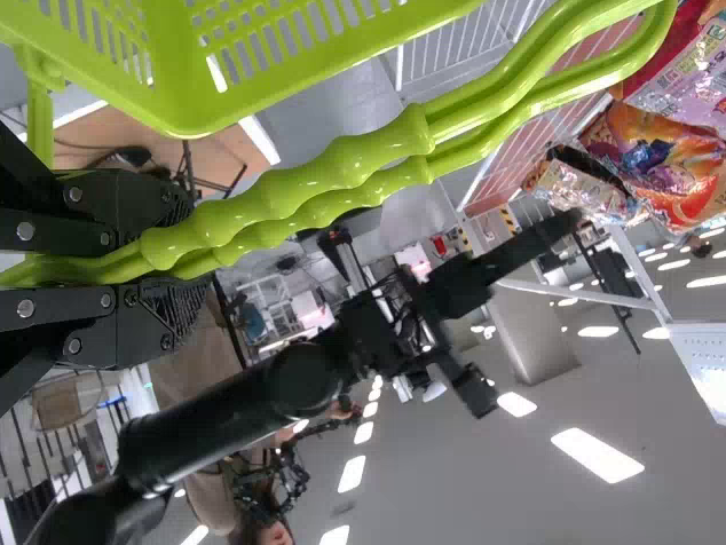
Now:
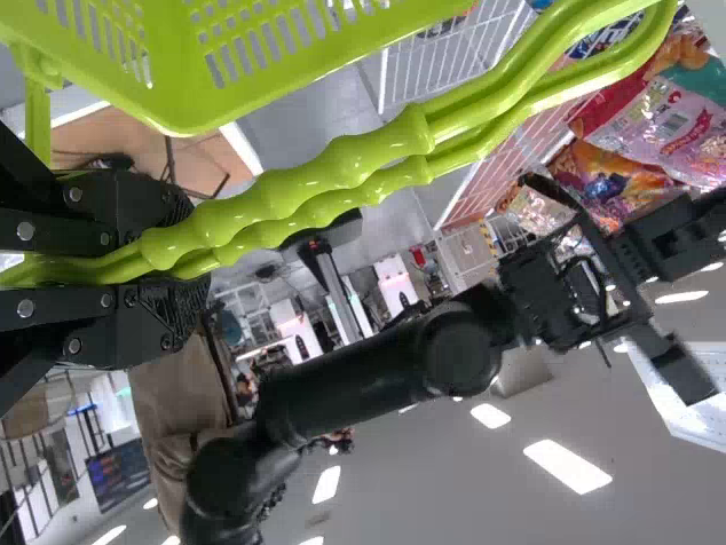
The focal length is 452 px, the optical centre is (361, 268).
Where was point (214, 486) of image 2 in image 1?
moved
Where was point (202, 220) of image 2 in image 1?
moved
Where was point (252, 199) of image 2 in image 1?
moved
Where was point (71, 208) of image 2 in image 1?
on the gripper
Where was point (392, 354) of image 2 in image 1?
moved
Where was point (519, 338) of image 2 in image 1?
moved
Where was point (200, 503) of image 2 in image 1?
moved
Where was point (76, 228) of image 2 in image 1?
on the gripper
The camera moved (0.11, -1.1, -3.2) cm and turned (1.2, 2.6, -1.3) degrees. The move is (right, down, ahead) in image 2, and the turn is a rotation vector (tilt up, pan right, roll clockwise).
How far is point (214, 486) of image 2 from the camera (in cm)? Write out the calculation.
In image 1: it moved, so can't triangulate
Depth: about 42.5 cm
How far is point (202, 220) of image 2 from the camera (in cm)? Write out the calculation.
In image 1: it moved, so can't triangulate
Depth: about 13.8 cm
